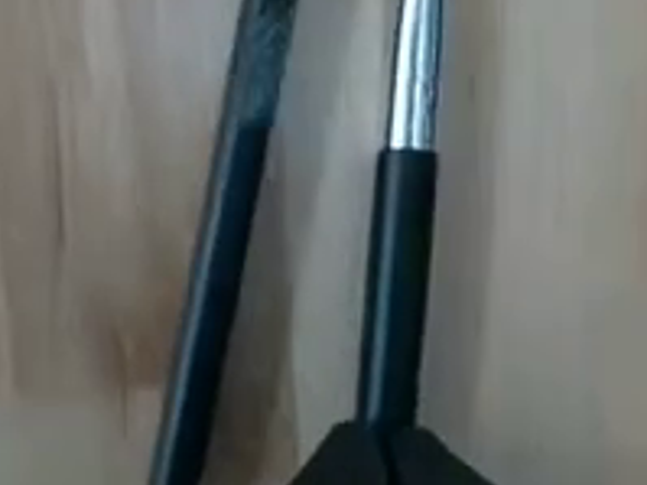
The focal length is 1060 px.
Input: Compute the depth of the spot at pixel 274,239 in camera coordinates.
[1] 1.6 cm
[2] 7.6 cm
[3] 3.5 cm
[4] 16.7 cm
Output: 2
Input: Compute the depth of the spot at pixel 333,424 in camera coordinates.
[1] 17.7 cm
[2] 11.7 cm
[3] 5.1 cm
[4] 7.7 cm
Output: 4
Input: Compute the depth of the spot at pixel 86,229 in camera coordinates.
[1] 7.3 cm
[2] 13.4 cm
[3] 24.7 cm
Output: 1
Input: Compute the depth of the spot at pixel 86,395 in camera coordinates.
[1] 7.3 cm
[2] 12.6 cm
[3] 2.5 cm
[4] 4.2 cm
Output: 1
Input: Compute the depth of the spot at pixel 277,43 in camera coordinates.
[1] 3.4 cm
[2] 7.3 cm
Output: 2
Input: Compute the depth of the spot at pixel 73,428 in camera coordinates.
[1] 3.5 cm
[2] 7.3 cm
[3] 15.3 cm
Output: 2
